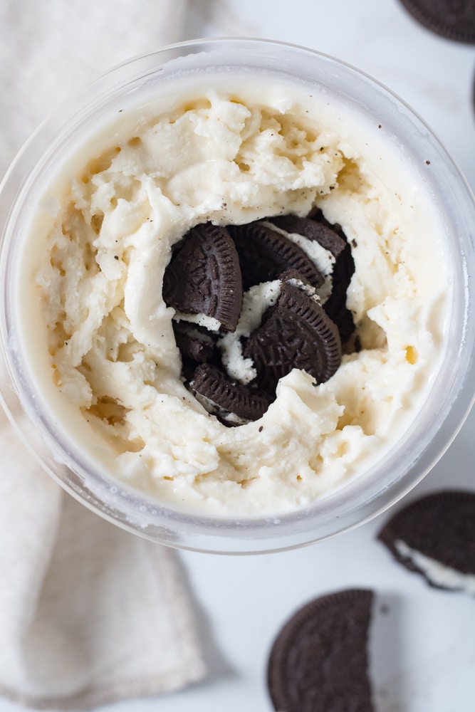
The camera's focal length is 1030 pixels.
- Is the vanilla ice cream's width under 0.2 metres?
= yes
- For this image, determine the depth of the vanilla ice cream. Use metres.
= 0.210
